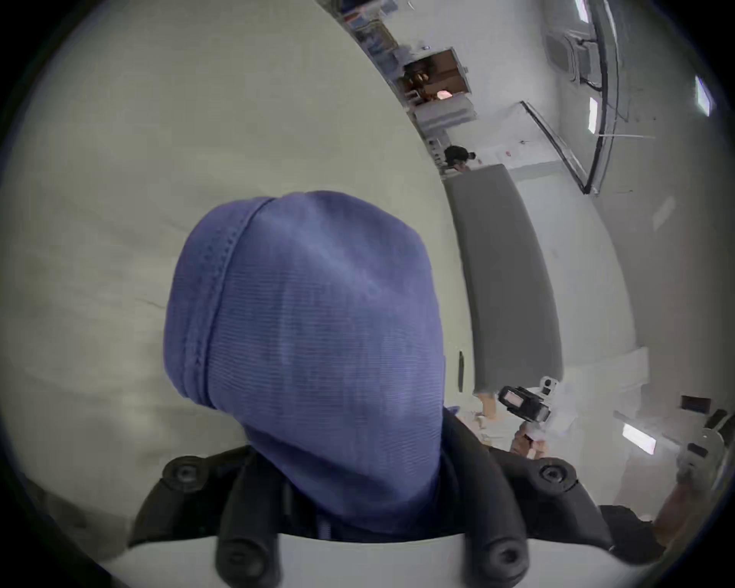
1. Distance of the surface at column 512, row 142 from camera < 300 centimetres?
no
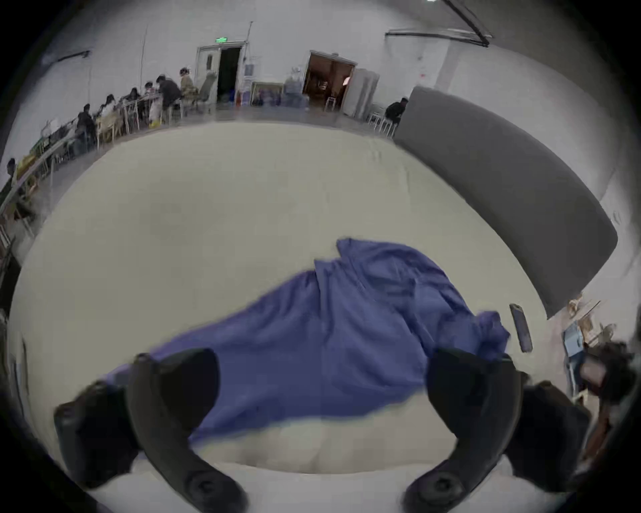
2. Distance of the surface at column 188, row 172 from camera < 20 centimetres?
no
